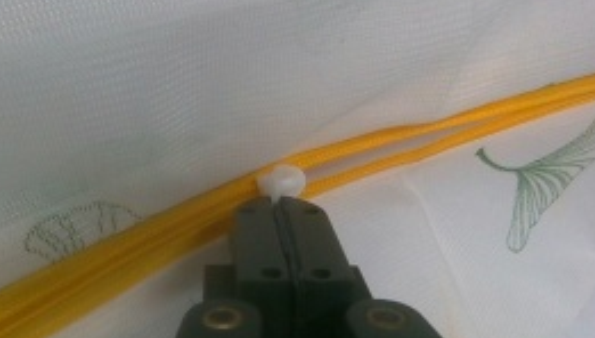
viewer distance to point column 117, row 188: 0.091 m
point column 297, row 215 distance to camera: 0.096 m
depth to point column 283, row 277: 0.077 m
